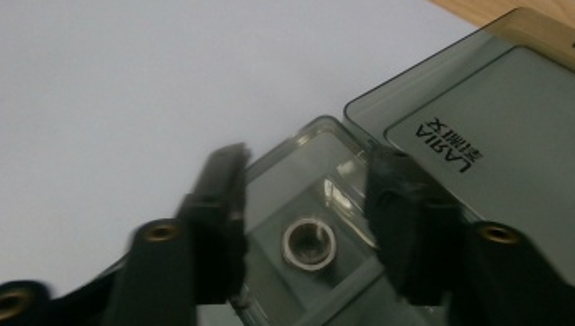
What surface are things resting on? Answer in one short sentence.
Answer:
They are resting on a plain white or pale grey surface, with some wood-coloured surface showing in a corner.
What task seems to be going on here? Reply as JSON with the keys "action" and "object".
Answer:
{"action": "picking up or placing", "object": "small round metal piece"}
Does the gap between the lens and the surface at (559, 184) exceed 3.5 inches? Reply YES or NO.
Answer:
YES
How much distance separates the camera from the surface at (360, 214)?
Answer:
5.9 inches
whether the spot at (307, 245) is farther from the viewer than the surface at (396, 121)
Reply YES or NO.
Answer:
NO
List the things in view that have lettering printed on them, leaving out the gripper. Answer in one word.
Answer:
Lid
